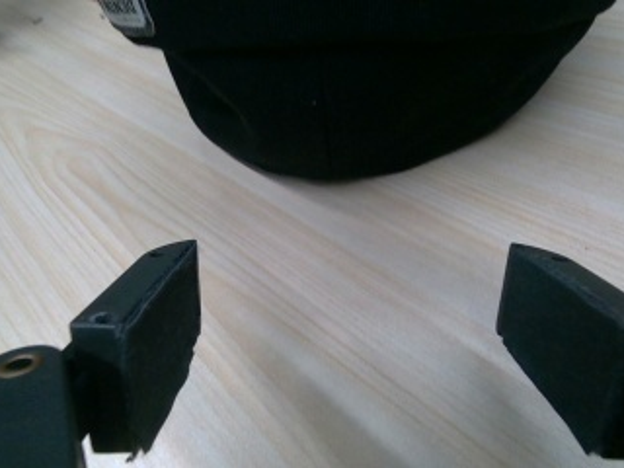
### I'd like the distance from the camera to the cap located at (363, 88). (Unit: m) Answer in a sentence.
From where the picture was taken, the cap located at (363, 88) is about 0.124 metres away.

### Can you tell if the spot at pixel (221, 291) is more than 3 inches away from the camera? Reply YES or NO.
YES

